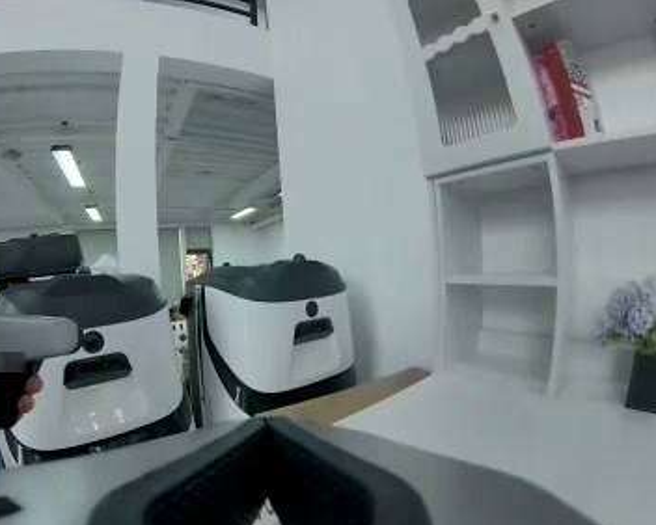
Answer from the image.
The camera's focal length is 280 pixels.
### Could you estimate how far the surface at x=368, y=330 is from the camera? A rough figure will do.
The camera is 121 centimeters from the surface at x=368, y=330.

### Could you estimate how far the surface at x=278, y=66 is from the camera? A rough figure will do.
The camera is 165 centimeters from the surface at x=278, y=66.

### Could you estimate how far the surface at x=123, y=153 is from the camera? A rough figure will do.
The camera is 114 centimeters from the surface at x=123, y=153.

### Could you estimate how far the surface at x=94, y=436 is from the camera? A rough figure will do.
The camera is 45 centimeters from the surface at x=94, y=436.

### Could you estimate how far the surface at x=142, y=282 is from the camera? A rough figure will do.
The camera is 67 centimeters from the surface at x=142, y=282.

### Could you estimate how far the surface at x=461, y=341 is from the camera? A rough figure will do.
The camera is 74 centimeters from the surface at x=461, y=341.

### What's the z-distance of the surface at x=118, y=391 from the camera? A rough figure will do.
Looks like 53 centimeters.

